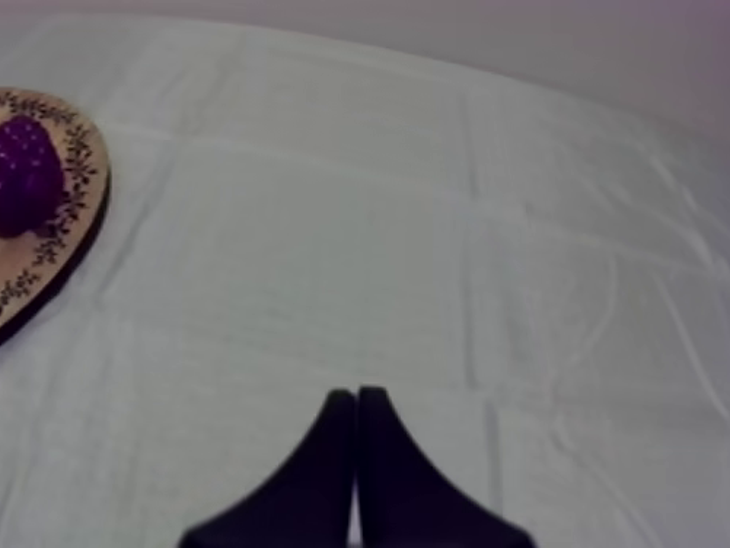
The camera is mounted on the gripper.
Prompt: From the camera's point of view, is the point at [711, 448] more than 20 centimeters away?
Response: yep

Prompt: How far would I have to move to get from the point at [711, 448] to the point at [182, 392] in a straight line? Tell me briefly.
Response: roughly 34.5 centimeters

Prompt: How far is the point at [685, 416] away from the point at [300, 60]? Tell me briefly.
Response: ~46.8 centimeters

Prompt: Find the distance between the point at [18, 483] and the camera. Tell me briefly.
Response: 21.8 centimeters or so.

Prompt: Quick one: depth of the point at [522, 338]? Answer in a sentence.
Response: The point at [522, 338] sits about 35.7 centimeters away.

